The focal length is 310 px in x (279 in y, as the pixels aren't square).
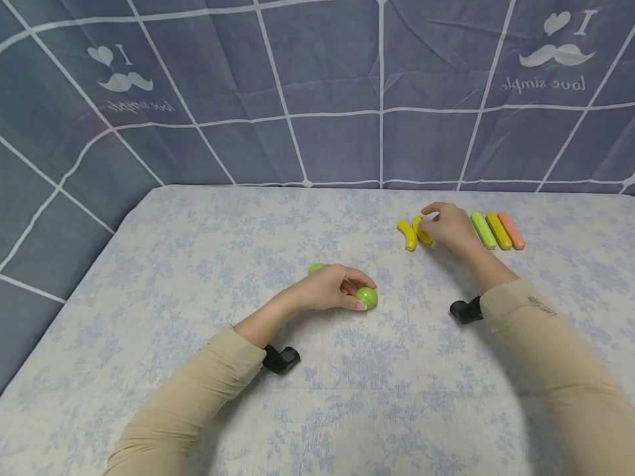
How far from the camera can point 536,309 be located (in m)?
0.316

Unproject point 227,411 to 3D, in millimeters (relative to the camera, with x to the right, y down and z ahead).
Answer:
(-111, 240, 398)

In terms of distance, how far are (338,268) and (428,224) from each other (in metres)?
0.157

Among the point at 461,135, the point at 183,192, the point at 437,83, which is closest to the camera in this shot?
the point at 437,83

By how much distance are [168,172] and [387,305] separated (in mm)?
530

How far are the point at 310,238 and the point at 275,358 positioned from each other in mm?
248

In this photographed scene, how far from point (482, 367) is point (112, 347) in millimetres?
515

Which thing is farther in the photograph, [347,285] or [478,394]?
[347,285]

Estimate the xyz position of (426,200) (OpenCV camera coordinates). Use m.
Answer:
(0.214, -0.082, 0.599)

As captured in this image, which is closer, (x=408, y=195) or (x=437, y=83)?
(x=437, y=83)

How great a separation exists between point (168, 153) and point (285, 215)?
0.261 metres

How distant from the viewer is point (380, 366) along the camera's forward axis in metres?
0.412

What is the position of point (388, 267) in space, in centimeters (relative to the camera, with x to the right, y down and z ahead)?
(11.9, 5.5, 51.5)

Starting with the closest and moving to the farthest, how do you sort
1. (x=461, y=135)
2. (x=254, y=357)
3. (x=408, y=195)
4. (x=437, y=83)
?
1. (x=254, y=357)
2. (x=437, y=83)
3. (x=461, y=135)
4. (x=408, y=195)

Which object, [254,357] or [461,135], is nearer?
[254,357]

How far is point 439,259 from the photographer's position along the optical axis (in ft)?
1.686

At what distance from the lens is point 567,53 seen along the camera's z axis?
393 mm

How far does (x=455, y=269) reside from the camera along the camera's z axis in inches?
19.46

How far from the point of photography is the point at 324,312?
18.75 inches

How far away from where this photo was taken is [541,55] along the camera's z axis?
1.320 ft

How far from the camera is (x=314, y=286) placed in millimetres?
404

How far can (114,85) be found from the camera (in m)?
0.513

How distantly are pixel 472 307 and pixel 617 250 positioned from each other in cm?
31.8
